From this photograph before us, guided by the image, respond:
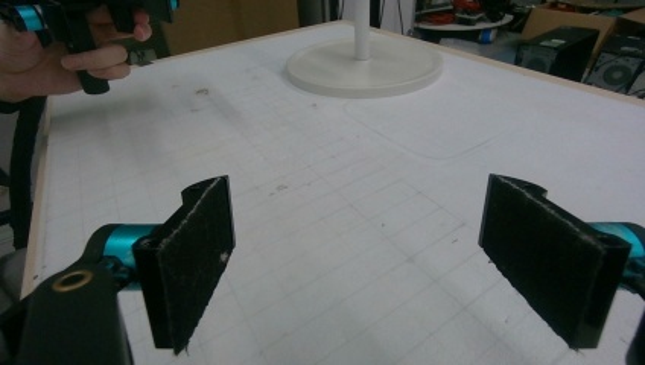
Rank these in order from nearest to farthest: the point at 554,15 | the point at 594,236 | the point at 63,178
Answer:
the point at 594,236 < the point at 63,178 < the point at 554,15

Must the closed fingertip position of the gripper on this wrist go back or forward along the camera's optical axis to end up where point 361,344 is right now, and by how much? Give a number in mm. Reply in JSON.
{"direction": "forward", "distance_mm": 43}

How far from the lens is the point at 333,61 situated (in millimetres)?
449

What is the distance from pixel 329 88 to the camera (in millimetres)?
381

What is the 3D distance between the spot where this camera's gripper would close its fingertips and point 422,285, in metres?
0.10

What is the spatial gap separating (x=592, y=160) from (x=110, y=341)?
0.32 metres

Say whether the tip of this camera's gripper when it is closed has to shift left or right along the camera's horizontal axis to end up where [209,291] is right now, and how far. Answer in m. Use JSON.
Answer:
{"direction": "left", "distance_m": 0.038}

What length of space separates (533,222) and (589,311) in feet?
0.07

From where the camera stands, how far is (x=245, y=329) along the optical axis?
0.544 ft

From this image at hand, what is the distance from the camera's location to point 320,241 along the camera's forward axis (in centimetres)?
20.9

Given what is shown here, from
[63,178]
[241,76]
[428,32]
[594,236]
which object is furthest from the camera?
[428,32]

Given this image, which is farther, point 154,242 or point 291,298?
point 291,298

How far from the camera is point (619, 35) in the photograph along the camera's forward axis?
1.45 metres

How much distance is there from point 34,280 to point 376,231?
0.21 meters

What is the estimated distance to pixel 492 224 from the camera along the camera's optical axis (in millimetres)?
97

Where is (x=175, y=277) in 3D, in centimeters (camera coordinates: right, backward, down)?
(-3.1, -7.0, 2.0)

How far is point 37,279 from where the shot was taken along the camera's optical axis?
7.85 inches

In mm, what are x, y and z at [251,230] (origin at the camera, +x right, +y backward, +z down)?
(-47, -221, 32)

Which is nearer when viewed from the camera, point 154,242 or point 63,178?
point 154,242

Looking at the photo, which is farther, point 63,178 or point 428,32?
point 428,32

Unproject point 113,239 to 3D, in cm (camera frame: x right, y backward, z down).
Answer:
(-4.7, -7.4, 1.3)

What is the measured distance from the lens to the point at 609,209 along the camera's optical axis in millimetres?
215

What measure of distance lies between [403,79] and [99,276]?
37.5 centimetres

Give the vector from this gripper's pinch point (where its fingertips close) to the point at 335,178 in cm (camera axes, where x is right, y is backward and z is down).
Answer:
(0.1, -14.6, -0.9)

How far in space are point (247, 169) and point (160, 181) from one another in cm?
7.2

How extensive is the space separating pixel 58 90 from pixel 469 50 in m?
2.69

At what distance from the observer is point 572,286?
0.221 feet
